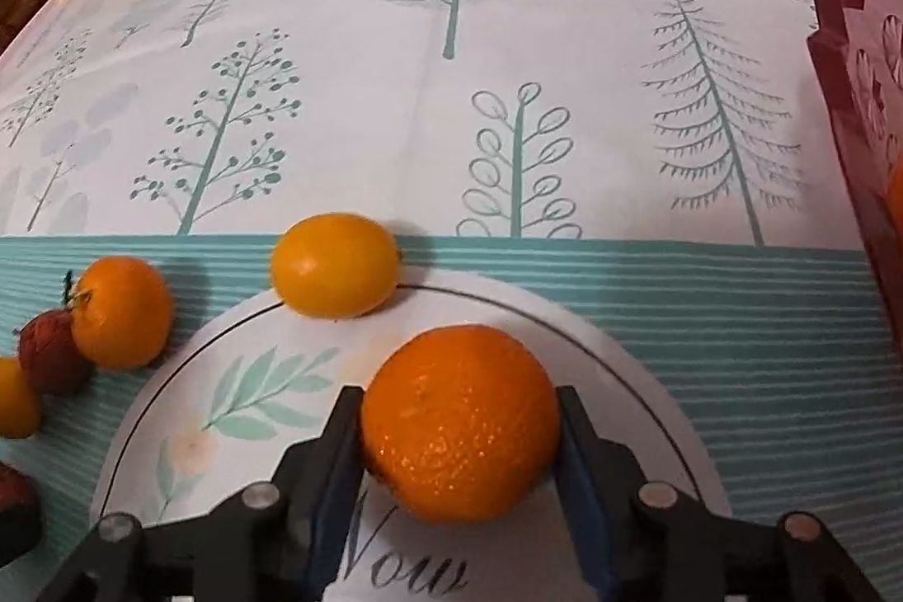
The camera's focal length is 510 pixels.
Width across the orange mandarin seen at 462,424, please. No need to be exact.
Answer: 4 cm
What is the distance between the round white mat seen at 258,362 and the orange mandarin seen at 462,424, measured point to point? No need to be exact.
Answer: 8 cm
Identify the one closer to the camera: the round white mat seen at 258,362 or the orange mandarin seen at 462,424.
Answer: the orange mandarin
